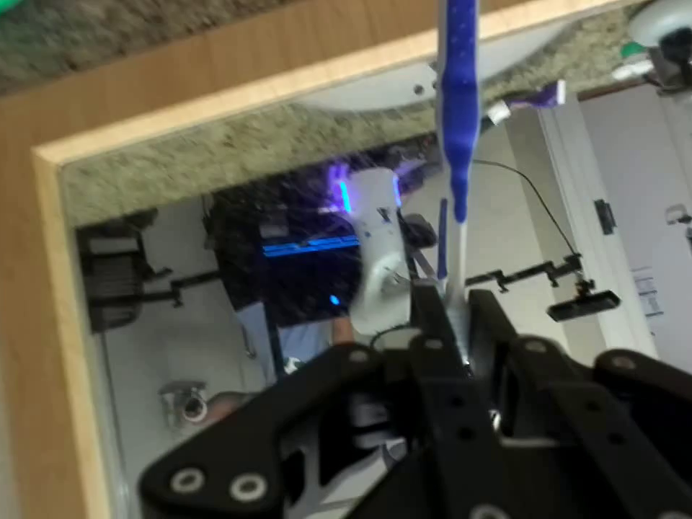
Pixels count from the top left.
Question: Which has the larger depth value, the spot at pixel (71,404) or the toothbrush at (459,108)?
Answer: The spot at pixel (71,404) is the more distant one.

